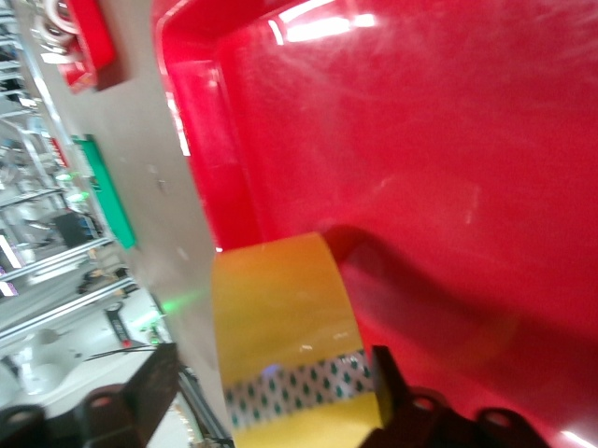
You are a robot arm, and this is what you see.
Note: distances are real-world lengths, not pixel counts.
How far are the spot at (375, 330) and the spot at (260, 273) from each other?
About 8.3 centimeters, straight-line.
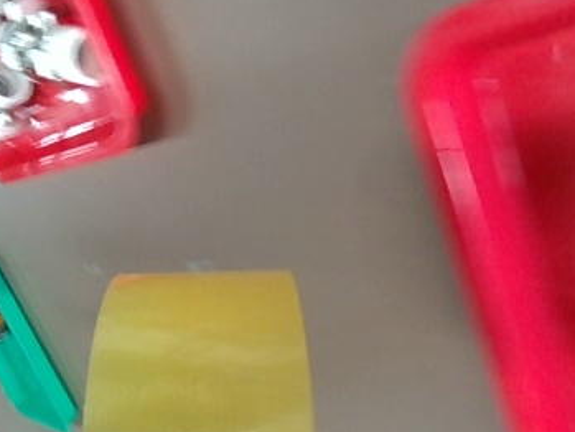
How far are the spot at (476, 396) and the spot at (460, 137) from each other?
About 17.8 centimeters, straight-line.
